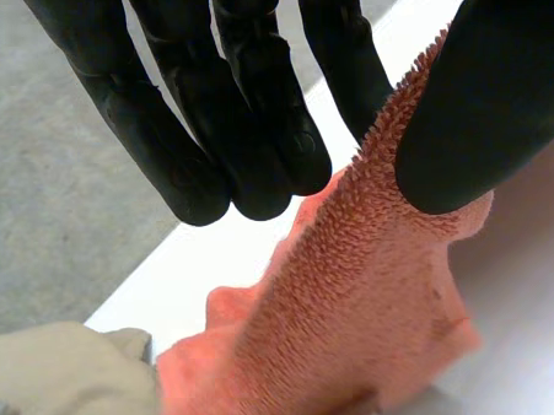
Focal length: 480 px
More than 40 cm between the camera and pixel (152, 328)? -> yes
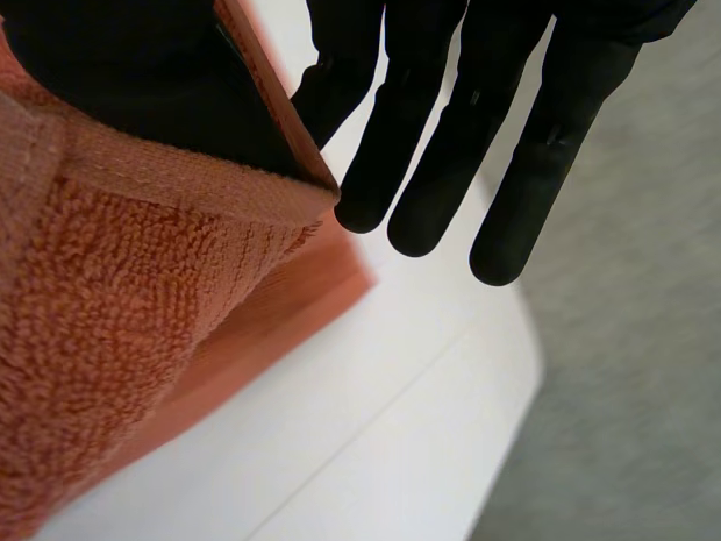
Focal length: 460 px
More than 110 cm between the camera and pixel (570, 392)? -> no
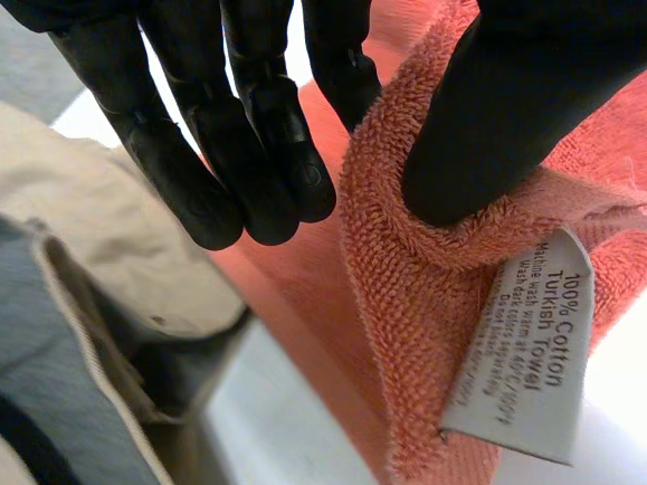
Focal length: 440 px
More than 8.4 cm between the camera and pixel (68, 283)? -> yes
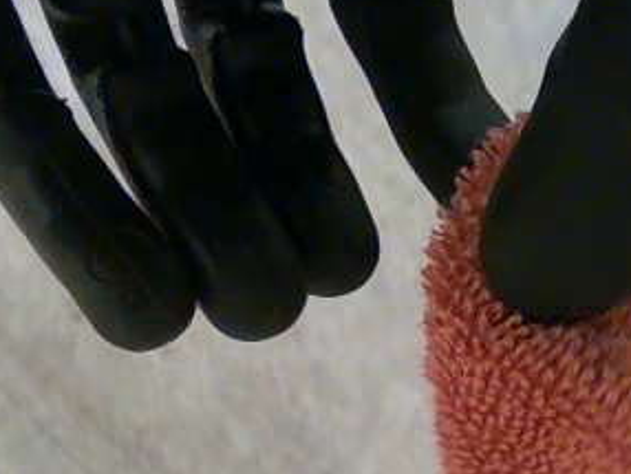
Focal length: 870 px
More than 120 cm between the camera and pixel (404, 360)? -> no
